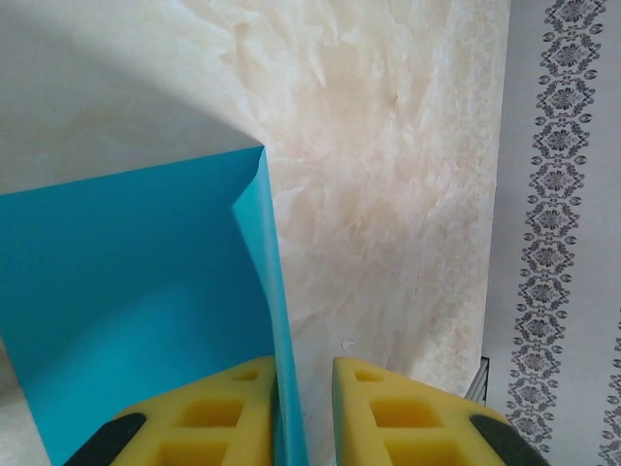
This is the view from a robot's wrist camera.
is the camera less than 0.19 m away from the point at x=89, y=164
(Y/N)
Y
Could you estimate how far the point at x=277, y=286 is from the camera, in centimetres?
16.2 cm
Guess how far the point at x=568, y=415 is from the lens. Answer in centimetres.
60.5 cm
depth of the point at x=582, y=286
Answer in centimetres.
56.9 cm
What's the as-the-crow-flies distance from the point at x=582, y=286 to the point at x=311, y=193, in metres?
0.578 m
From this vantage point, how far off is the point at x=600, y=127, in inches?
21.0 in
